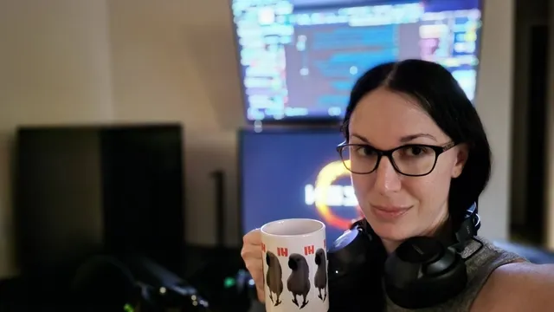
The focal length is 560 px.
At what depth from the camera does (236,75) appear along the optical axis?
81.6 inches

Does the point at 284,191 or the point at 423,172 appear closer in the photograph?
the point at 423,172

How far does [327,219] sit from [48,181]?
931 mm

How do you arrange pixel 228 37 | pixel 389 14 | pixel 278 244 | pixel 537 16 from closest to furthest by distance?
pixel 278 244 → pixel 389 14 → pixel 228 37 → pixel 537 16

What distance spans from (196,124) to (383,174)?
1.49 metres

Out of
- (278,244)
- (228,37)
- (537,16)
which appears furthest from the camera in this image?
(537,16)

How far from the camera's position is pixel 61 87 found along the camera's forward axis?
6.79 ft

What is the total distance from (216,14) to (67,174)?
78 centimetres

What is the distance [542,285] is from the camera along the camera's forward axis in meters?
0.63

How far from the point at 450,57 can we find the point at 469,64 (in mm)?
58

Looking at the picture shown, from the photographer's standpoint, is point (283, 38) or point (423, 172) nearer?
point (423, 172)

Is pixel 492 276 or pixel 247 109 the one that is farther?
pixel 247 109

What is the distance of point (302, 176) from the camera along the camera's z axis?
1.78 meters

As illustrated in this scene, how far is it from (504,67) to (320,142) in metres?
0.62

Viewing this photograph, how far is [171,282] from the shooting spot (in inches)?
67.1

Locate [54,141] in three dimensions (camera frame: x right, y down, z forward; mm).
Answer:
(-736, -47, 1865)

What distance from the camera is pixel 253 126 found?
199cm

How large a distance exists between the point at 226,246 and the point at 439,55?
1.05 metres

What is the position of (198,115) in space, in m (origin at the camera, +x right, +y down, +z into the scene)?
(-0.30, -0.15, 2.14)

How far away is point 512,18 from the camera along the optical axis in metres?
1.75

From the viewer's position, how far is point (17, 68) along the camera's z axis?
74.4 inches

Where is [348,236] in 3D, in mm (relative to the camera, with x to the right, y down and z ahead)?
(110, 123, 865)

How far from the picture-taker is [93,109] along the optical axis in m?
2.21
